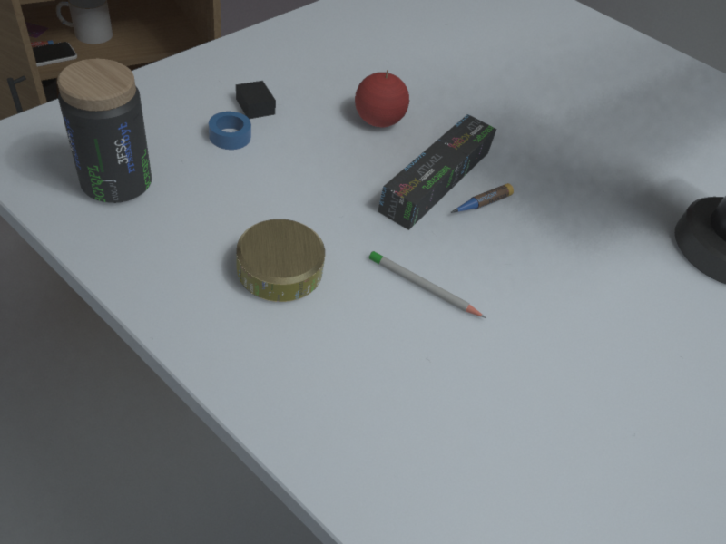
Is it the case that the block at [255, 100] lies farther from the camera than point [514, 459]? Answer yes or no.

yes

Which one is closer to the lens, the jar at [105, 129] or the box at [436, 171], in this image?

jar

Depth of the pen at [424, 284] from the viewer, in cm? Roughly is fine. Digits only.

65

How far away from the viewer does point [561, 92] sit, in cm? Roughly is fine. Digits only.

94

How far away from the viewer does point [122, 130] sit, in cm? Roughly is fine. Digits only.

61

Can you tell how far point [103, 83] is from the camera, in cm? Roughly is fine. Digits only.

59

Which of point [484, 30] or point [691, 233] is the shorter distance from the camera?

point [691, 233]

